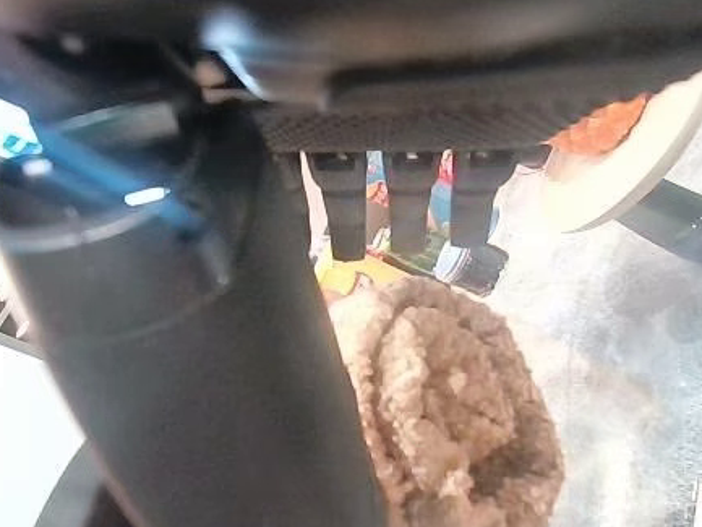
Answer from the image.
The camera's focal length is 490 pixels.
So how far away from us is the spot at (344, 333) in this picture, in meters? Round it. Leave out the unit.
0.10
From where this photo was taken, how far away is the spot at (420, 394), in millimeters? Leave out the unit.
95
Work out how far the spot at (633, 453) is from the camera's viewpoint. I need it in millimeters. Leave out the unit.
283
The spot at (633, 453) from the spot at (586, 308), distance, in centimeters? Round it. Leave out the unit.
13
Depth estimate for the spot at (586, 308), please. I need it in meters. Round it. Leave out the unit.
0.39
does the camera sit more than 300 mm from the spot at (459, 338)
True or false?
false
